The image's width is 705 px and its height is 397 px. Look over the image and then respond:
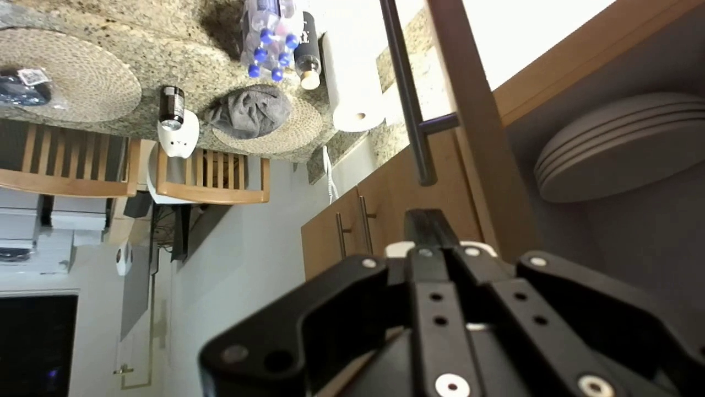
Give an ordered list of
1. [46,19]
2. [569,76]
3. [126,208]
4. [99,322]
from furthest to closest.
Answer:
[99,322] → [126,208] → [46,19] → [569,76]

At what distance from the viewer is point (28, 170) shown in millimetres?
1420

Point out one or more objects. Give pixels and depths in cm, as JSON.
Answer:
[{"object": "door", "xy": [484, 132], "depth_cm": 19.2}]

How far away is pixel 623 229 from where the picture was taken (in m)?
0.69

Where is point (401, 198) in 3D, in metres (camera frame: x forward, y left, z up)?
(0.718, -0.082, 0.002)

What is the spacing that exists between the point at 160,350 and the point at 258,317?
4168mm

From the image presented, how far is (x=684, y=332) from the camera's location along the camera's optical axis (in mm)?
92

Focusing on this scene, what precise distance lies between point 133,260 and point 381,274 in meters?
3.65

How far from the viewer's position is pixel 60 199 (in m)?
3.52

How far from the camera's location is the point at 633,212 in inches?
26.95

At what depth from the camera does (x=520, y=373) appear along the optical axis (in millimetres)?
83

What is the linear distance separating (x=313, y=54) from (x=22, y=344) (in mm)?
4001

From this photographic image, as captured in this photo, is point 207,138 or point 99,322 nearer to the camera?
point 207,138

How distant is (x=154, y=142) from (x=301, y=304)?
1.96 meters

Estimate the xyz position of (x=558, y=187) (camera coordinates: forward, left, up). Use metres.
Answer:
(0.598, -0.301, 0.018)

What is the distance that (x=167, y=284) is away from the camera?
3886mm

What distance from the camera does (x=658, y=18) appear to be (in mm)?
436

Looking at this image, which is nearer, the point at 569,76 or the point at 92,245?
the point at 569,76
